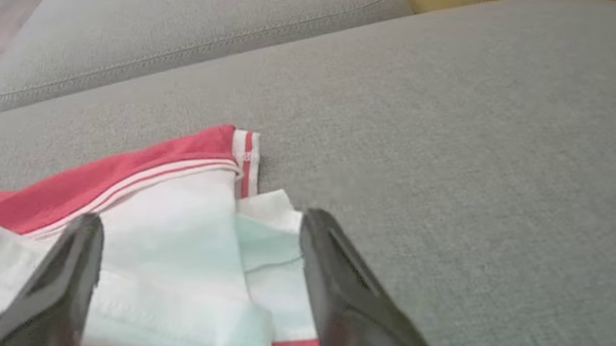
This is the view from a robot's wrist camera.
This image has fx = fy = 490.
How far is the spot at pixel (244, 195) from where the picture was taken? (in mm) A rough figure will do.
Approx. 218 mm.
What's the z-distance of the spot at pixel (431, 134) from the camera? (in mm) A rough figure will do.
Approx. 264 mm.
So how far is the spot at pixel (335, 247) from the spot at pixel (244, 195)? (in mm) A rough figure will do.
Approx. 125 mm.
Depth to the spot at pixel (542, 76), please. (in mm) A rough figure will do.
Approx. 309 mm.
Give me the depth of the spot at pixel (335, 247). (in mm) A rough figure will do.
Approx. 97 mm.
